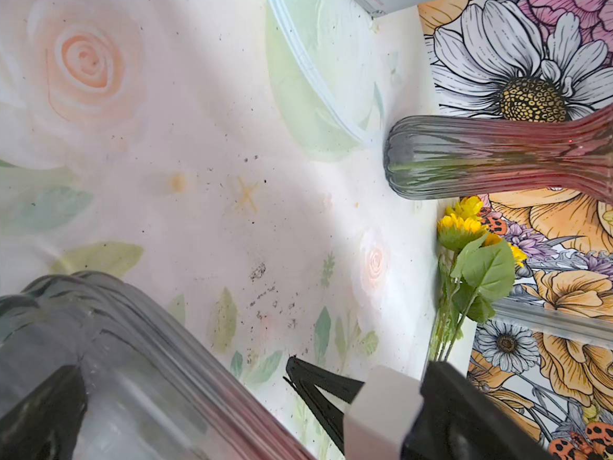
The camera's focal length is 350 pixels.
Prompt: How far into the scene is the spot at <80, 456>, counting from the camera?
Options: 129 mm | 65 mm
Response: 129 mm

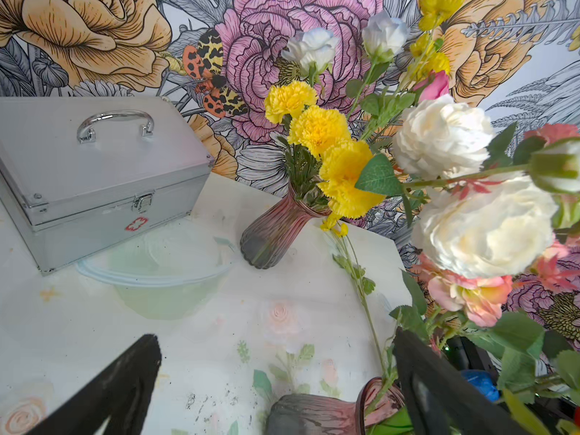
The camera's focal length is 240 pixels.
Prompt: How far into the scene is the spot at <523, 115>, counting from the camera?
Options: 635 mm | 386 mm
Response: 635 mm

